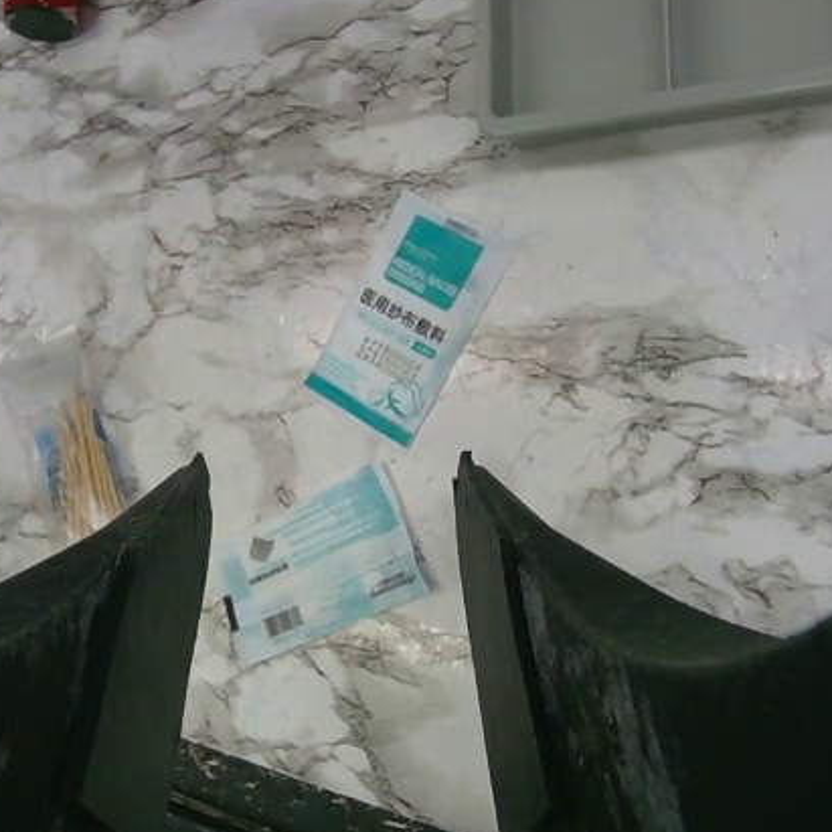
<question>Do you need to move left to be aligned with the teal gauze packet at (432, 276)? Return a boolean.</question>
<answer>False</answer>
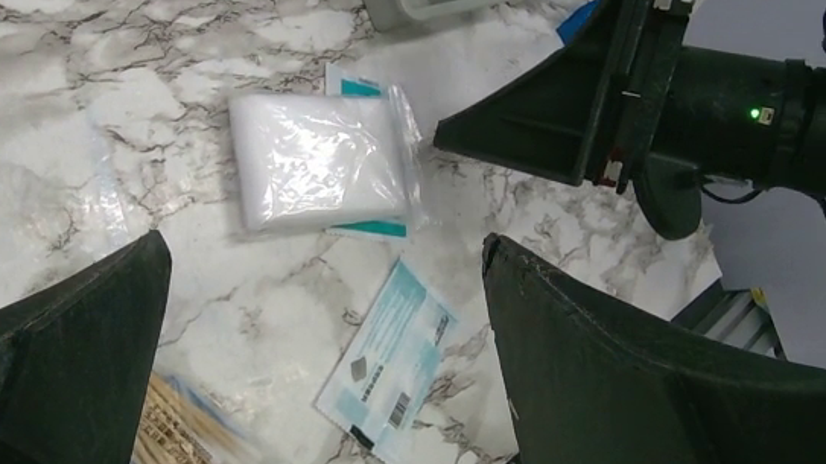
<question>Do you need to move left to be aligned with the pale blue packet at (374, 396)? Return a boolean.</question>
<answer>False</answer>
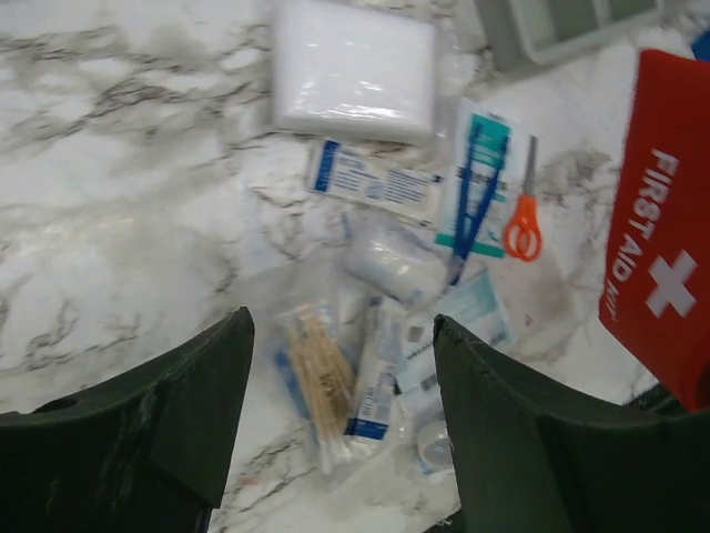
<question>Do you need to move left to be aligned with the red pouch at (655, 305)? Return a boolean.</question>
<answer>False</answer>
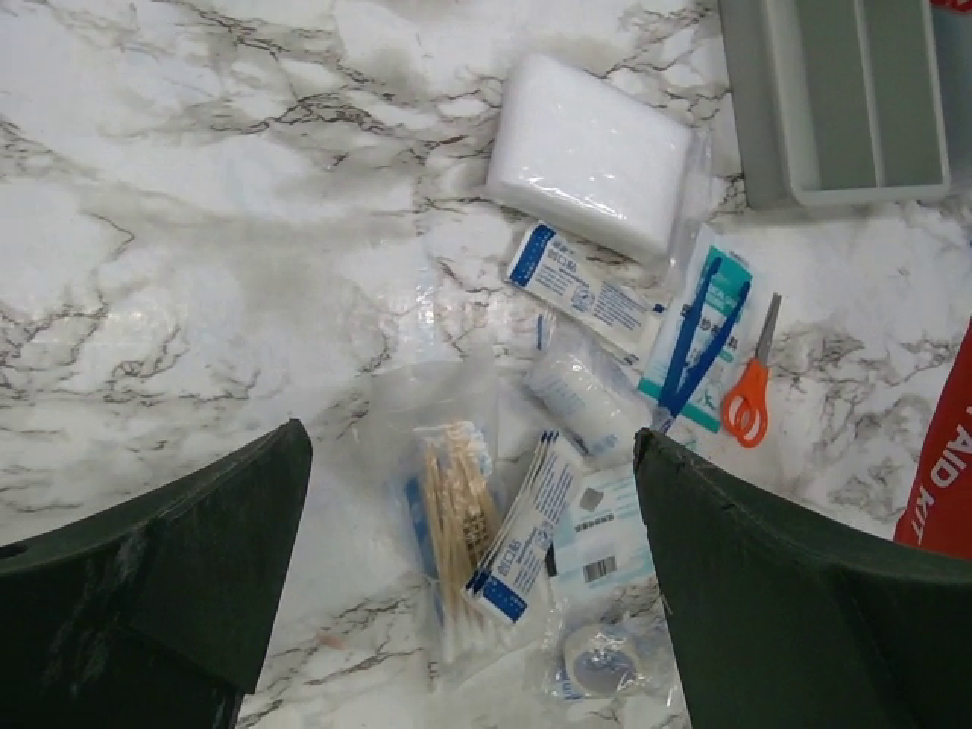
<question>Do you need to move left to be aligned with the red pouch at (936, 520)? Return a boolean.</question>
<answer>False</answer>
